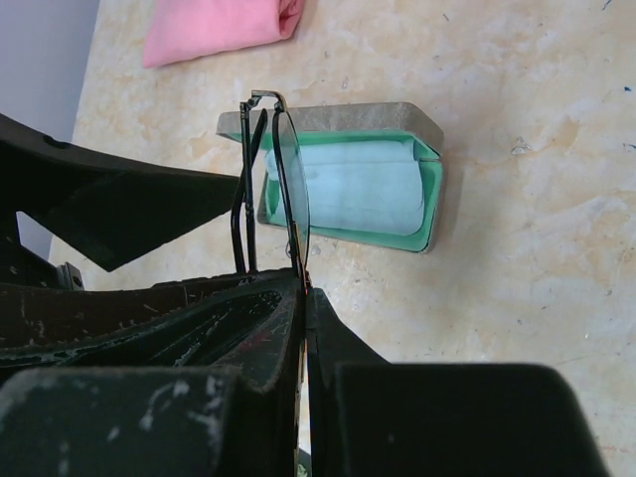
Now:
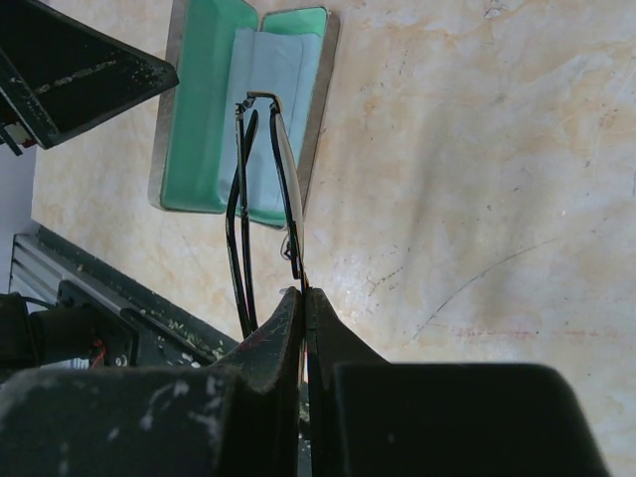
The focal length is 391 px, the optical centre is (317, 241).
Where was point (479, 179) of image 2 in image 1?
[509, 294]
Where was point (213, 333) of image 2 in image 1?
hidden
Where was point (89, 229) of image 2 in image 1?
hidden
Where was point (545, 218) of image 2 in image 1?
[572, 336]
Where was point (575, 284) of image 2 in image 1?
[604, 401]
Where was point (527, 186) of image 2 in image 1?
[554, 306]
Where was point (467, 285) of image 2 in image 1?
hidden
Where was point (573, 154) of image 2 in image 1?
[596, 282]
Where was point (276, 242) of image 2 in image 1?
hidden
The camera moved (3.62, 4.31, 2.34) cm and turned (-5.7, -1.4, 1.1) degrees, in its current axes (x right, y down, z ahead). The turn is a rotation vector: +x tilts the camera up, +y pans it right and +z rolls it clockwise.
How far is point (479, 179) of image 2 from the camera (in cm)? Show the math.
In image 1: (509, 294)
Lens distortion: small
Corrected for the turn = (509, 294) rotated by (5.7, 1.4, -1.1) degrees = (520, 251)
Parallax in y = 251 - 179 = 72 px
Pixels from centre = 251 - 241 = 10 px
Depth = (focal length * move down - pixels from centre * move ahead) / parallax = (391 * 4.31 - 10 * 2.34) / 72 = (1685.21 - 23.4) / 72 = 1661.81 / 72 = 23.1 cm
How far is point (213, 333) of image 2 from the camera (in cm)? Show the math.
In image 1: hidden, so can't triangulate
Depth by eye ≈ 37.6 cm
